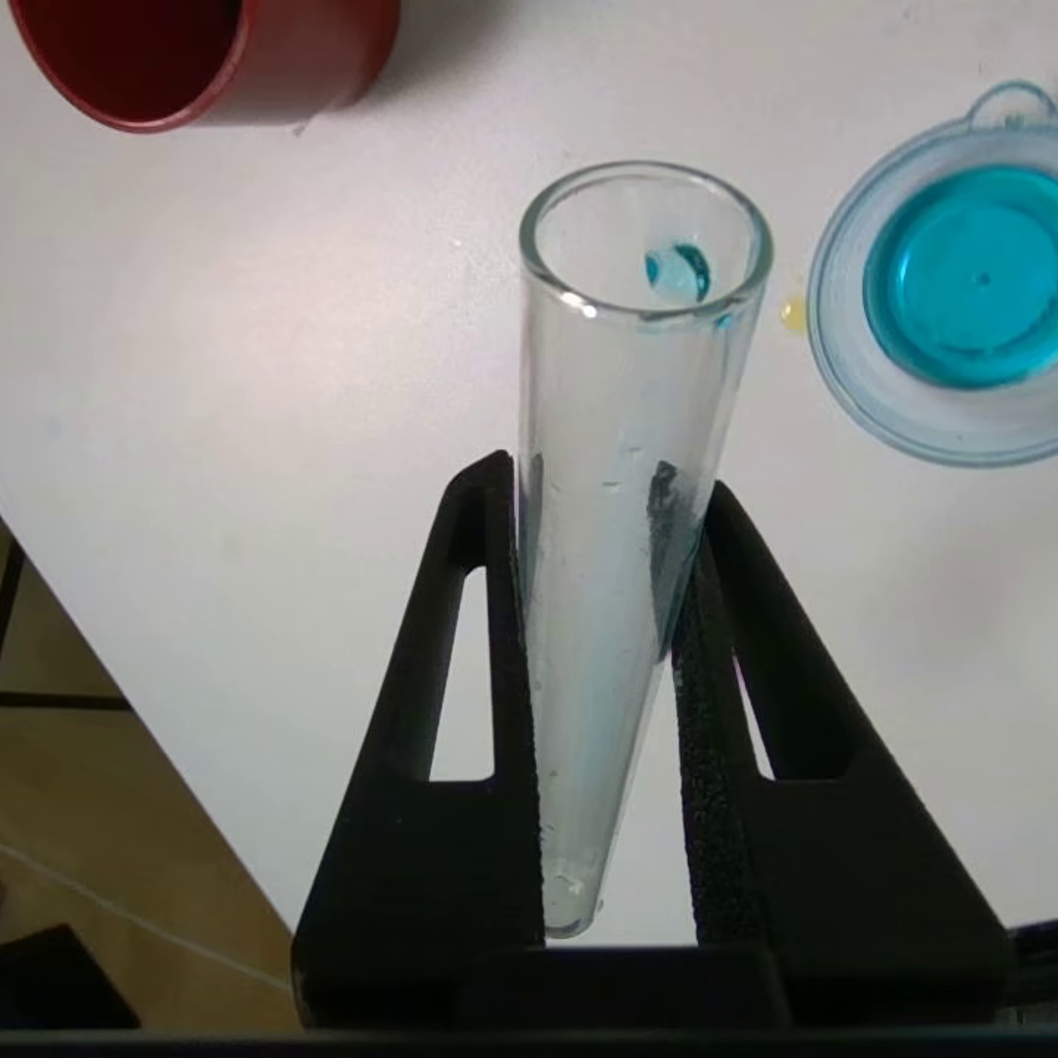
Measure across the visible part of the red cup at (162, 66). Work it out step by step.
Actual size ≈ 10.2 cm
Opposite edges: (40, 66), (382, 66)
Size in pixels = 382 − 40 = 342 px
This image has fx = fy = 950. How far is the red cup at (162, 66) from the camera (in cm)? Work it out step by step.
Depth = focal length × actual size / size in pixels = 950 × 10.2 / 342 = 28.3 cm
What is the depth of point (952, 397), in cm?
28.2
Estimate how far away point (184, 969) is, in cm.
187.1
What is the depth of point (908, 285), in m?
0.281
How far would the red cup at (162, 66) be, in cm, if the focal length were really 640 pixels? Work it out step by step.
Depth = focal length × actual size / size in pixels = 640 × 10.2 / 342 = 19.1 cm
